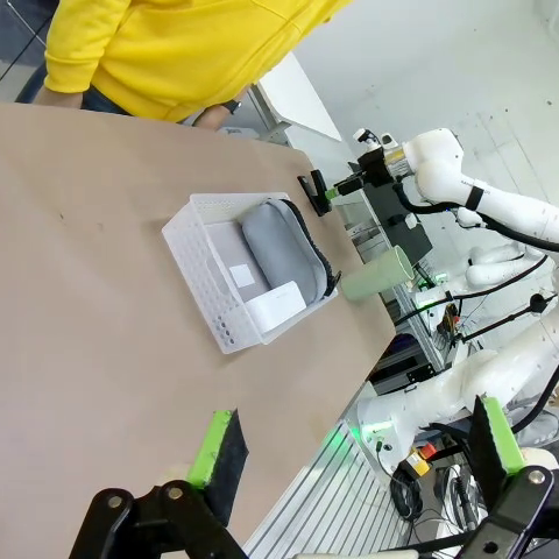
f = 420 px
To move the small white box at (282, 303) onto the spot where the basket at (204, 238) is, which way and how far in camera left/right, up/down and forward/back? I need it in mm. 90 mm left / 84 mm up / 85 mm back
Is the width of the grey pouch small enough for fingers that open to 40 mm? Write 1 for yes and 0 for no. 0
